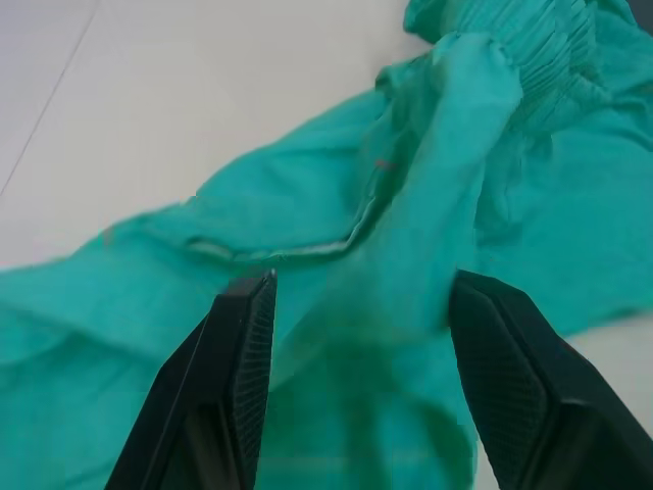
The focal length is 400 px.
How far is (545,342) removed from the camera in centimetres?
6.7

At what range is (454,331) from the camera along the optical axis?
0.09m

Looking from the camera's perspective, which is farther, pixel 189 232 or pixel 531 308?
pixel 189 232

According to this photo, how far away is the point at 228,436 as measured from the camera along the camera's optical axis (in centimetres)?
6.3

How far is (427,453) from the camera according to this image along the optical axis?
13.0 centimetres

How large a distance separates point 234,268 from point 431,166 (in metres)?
0.12

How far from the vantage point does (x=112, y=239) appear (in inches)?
7.59

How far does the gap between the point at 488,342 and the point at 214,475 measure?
2.08 inches

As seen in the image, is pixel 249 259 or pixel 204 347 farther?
pixel 249 259

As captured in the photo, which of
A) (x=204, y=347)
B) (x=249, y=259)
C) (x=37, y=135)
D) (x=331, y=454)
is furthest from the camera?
(x=37, y=135)

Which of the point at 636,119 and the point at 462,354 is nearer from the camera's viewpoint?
the point at 462,354

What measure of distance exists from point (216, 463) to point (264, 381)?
0.02 m

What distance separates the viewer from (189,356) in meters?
0.07

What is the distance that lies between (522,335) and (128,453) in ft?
0.21

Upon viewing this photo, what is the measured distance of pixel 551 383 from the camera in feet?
0.20

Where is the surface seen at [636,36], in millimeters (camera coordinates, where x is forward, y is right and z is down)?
(212, 163, -112)

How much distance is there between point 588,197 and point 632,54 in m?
0.09

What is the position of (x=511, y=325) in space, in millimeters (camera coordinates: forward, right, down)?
(70, 32, 14)

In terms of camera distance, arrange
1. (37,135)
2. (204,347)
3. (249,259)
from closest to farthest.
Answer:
1. (204,347)
2. (249,259)
3. (37,135)

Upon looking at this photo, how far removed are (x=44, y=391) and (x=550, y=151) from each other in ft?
0.82

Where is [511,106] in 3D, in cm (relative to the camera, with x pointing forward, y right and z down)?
(9.6, 4.4, -3.3)

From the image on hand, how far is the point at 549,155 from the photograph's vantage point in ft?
0.64

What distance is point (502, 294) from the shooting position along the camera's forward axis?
0.254ft
